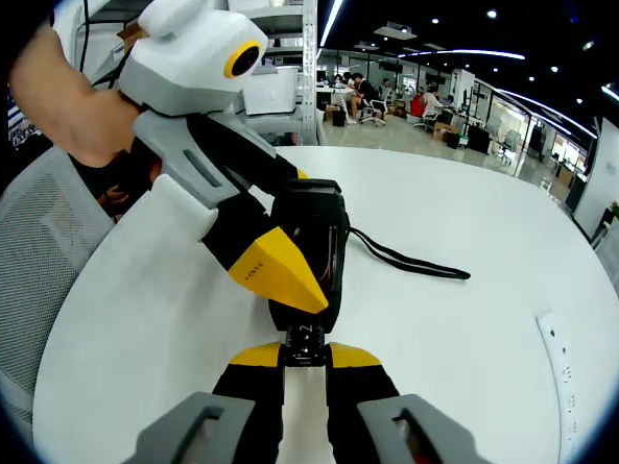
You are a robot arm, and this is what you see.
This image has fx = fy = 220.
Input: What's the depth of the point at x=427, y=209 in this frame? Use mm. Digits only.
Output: 277
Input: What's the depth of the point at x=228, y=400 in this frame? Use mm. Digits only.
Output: 52
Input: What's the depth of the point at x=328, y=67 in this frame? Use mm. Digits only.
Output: 4418
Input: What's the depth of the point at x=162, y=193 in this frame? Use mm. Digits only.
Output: 73
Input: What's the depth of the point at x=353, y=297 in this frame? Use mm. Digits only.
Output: 172
